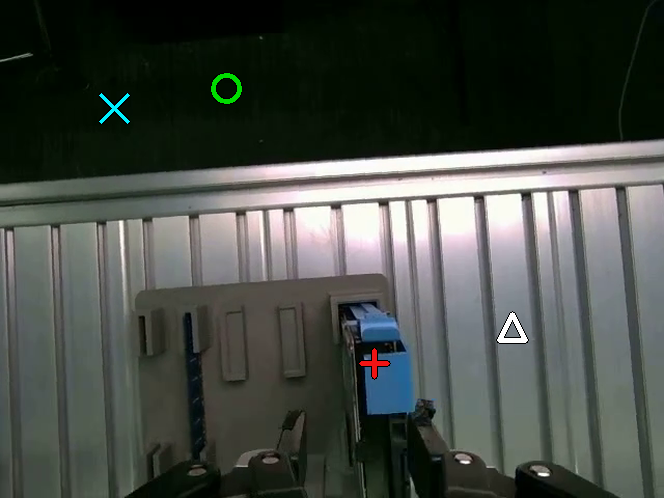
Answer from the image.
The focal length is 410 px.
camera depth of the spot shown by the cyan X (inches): 45.4
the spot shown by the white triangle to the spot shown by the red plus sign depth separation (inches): 6.2
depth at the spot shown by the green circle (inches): 45.1
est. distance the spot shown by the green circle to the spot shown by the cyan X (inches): 12.8
